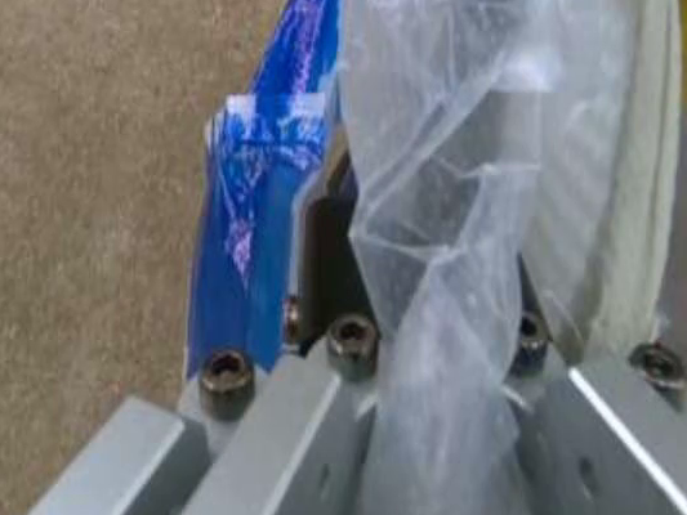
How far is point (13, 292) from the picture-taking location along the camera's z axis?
14.27 inches

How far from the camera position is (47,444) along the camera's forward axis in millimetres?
348

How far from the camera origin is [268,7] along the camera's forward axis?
1.473 ft

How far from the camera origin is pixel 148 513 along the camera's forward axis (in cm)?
7.4

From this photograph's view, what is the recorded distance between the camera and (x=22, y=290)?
1.193ft

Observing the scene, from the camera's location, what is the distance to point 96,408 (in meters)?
0.36

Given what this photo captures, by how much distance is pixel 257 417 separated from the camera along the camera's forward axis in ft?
0.27

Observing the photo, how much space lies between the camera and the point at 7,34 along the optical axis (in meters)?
0.40

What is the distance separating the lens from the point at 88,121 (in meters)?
0.40
